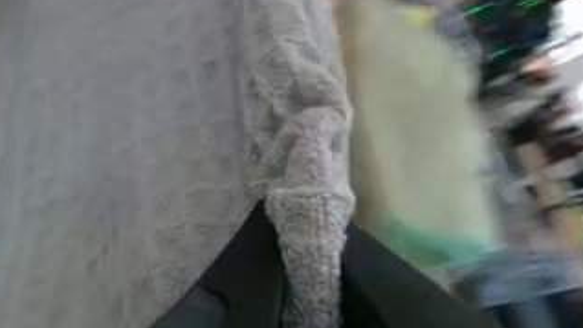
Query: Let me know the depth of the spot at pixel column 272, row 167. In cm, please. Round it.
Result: Around 10 cm.
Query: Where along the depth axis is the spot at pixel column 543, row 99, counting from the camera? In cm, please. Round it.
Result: I'd say 355 cm.
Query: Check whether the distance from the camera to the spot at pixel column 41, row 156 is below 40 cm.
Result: Yes.
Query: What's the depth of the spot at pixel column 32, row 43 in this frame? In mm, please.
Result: Roughly 175 mm from the viewpoint.
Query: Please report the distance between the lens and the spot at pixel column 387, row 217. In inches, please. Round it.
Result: 16 in, roughly.
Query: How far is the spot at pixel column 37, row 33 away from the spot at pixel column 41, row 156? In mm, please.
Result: Roughly 43 mm.
